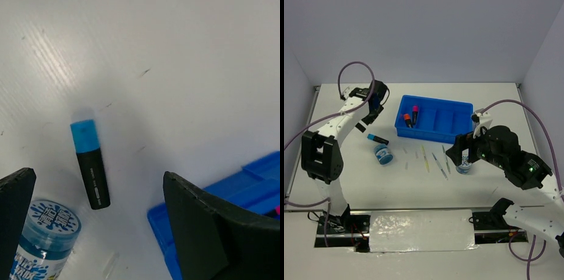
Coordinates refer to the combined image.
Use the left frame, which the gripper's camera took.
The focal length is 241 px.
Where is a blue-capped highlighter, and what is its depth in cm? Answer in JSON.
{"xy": [89, 166], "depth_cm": 27.0}
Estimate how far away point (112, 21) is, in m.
0.25
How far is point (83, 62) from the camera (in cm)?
25.9
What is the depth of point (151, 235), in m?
0.31
